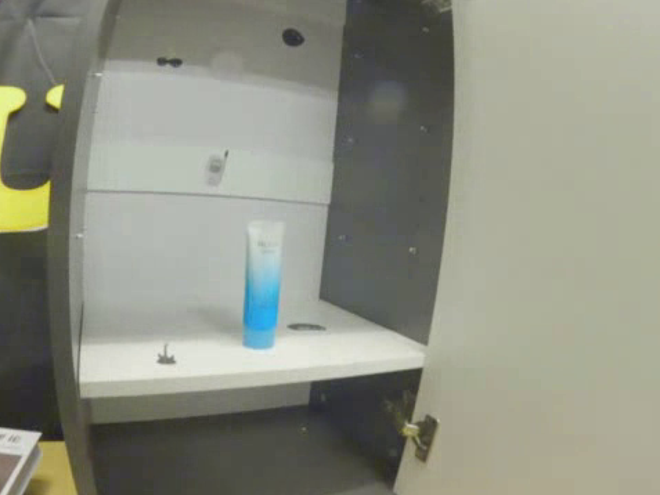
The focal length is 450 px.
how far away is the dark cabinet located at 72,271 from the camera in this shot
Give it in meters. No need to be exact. That's 0.28 m.
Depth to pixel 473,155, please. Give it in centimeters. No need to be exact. Depth: 42 cm.
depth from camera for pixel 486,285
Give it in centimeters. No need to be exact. Looks like 40 cm.
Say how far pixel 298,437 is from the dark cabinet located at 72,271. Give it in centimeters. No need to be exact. Around 44 cm, point to point.
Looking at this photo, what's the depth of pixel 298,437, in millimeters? Looks like 572 mm.
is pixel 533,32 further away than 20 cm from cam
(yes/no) Yes.
